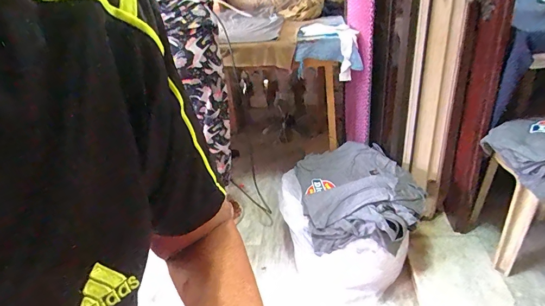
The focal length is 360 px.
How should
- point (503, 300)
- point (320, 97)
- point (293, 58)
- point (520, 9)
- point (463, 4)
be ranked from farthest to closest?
point (320, 97) > point (520, 9) > point (293, 58) > point (503, 300) > point (463, 4)

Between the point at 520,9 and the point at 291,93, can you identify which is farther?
the point at 291,93

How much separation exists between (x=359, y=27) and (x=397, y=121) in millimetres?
404

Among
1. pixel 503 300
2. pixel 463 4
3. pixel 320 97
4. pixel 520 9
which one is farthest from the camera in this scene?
pixel 320 97

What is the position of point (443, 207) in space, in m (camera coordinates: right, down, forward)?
(0.777, 0.247, 1.645)

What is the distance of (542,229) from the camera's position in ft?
5.664

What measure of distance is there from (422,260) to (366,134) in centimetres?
56.8

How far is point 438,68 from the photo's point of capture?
1.270 metres

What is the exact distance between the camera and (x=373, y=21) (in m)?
1.356

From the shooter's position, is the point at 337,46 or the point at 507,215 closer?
the point at 507,215

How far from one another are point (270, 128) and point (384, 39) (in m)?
1.401

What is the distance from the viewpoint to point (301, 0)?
190.4cm

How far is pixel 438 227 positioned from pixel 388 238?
0.557 metres

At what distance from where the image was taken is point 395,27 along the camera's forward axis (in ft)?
4.107

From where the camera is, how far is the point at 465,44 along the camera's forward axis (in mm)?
1233

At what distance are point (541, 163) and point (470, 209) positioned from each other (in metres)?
0.431

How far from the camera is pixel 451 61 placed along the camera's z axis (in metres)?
1.219

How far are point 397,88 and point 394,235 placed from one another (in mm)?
551

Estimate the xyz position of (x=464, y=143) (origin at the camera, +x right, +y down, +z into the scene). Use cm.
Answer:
(71.0, -3.5, 134.1)

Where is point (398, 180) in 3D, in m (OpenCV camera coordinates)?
(0.441, 0.098, 1.274)

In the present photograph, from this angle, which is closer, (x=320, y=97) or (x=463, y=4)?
(x=463, y=4)

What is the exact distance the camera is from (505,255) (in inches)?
52.55

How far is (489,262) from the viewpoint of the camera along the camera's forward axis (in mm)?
1328
